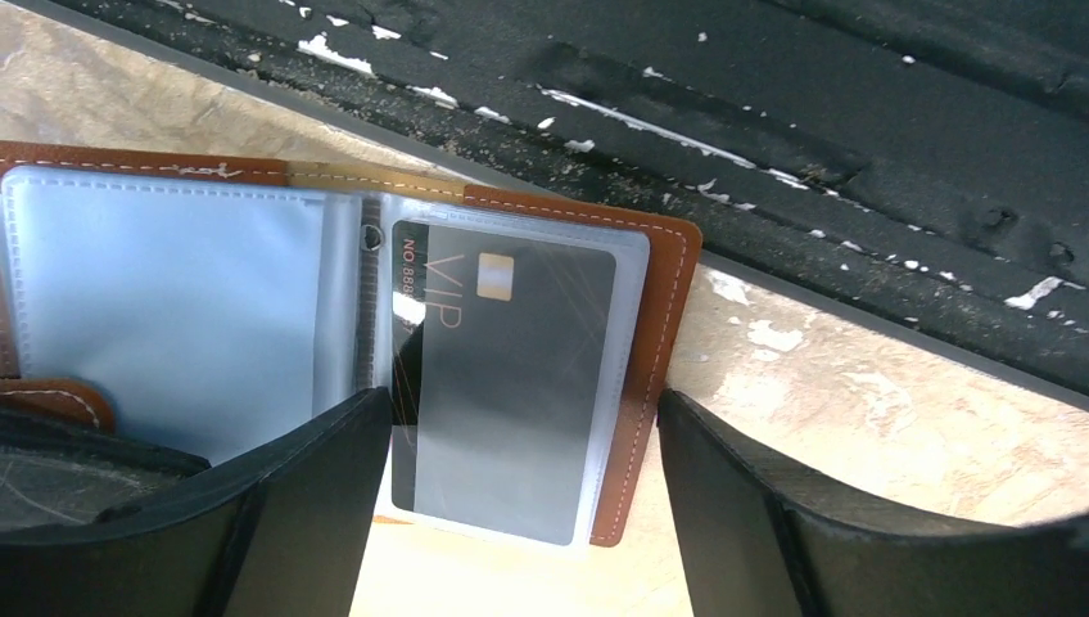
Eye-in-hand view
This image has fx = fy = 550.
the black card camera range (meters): 0.128
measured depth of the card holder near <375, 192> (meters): 0.127
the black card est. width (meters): 0.050
